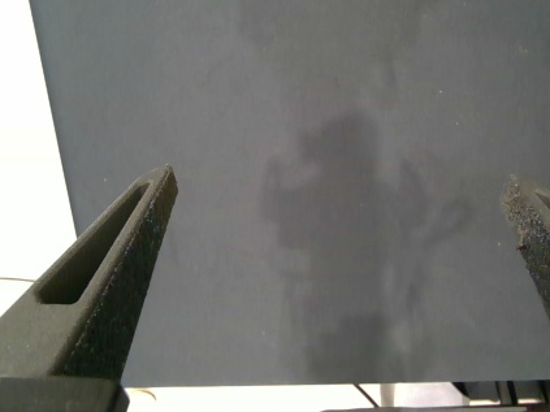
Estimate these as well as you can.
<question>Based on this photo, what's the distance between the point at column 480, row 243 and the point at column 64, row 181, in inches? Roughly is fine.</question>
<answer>Around 14in</answer>
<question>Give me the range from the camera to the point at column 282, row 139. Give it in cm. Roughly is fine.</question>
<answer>Around 34cm</answer>
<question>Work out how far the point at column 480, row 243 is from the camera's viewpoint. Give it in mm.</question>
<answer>Around 335mm</answer>
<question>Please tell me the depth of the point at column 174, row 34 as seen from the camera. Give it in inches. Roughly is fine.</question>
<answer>Around 13in</answer>
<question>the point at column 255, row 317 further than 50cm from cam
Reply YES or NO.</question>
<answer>NO</answer>
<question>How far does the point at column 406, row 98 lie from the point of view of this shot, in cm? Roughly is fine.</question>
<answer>Around 32cm</answer>
